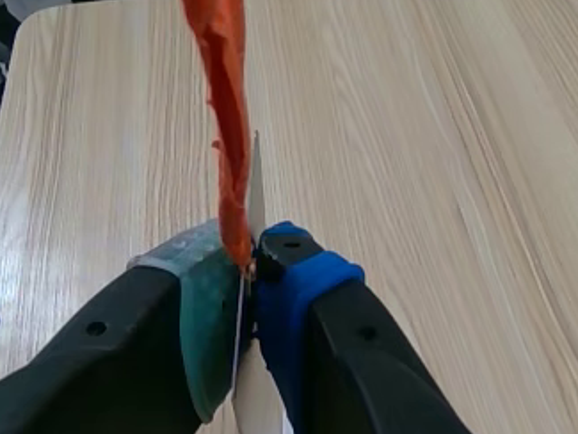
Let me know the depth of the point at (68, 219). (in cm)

51.6

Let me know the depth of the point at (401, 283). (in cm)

46.0

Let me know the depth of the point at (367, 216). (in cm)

49.9

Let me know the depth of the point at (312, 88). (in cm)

59.2

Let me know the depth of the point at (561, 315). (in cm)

43.5

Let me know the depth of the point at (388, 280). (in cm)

46.2

